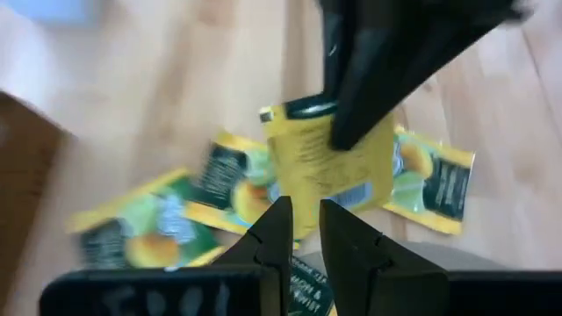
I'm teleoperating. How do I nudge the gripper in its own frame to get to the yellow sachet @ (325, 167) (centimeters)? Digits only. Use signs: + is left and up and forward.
-1.1, +0.4, +3.6
